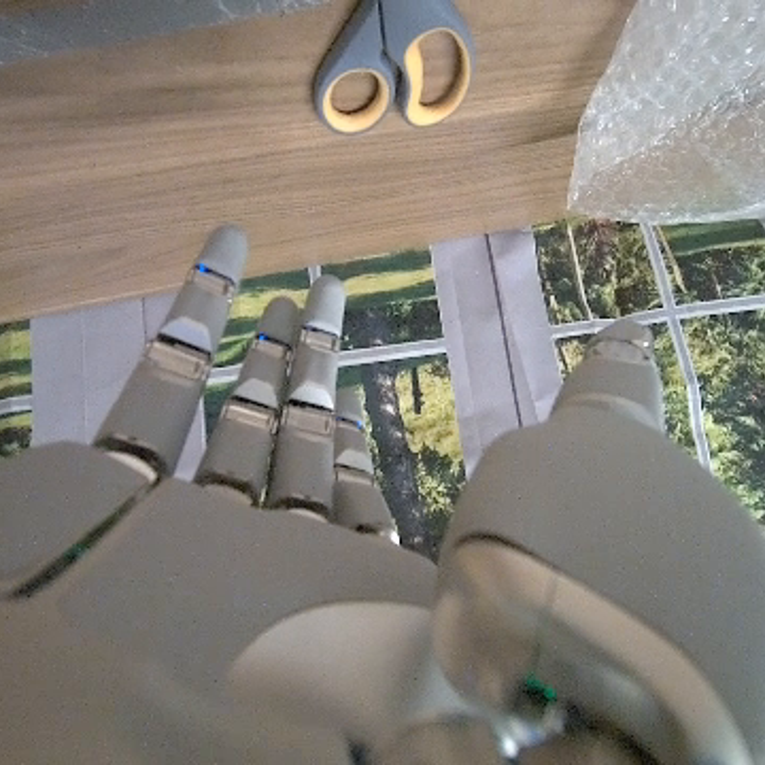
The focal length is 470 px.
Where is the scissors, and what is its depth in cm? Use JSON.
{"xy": [377, 49], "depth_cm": 21.7}
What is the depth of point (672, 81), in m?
0.236
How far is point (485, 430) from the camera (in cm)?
42.9
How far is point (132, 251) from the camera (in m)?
0.360
